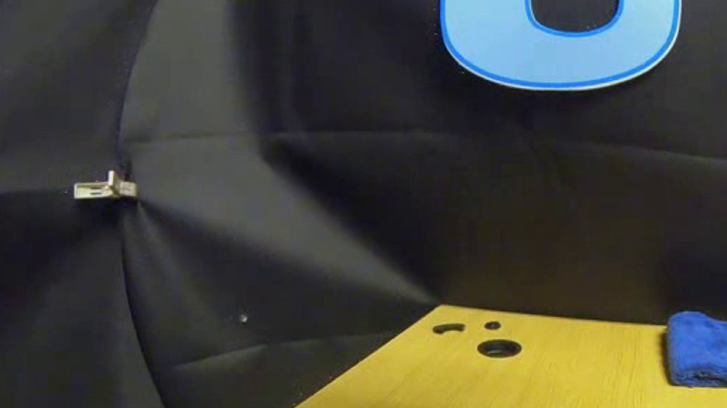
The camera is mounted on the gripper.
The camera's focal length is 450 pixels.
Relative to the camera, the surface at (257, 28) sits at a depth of 26 in.
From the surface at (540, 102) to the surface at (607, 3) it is 6 in.
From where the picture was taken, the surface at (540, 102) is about 19 in away.
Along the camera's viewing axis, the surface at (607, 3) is 16 in out.
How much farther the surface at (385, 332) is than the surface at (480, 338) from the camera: 6 in.
